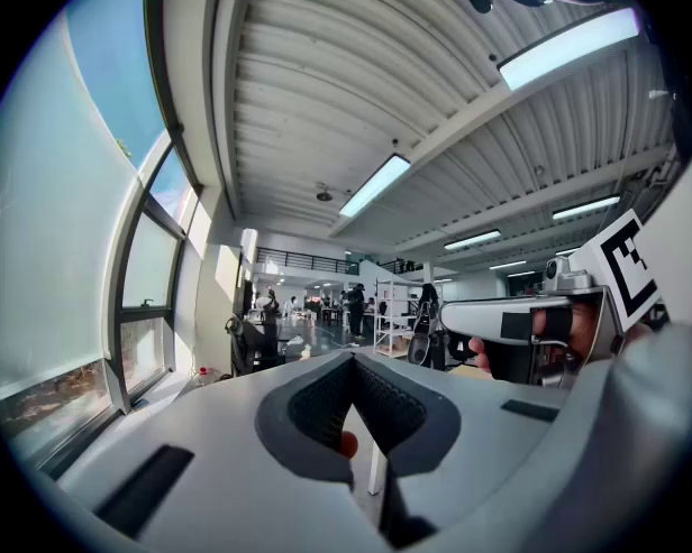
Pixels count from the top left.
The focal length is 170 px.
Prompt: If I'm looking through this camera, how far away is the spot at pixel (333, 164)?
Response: Maybe 65.7 in.

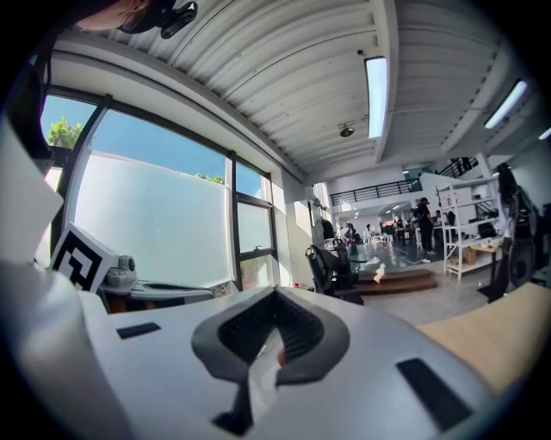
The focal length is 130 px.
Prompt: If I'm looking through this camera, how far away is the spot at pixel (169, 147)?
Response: Maybe 38.7 in.

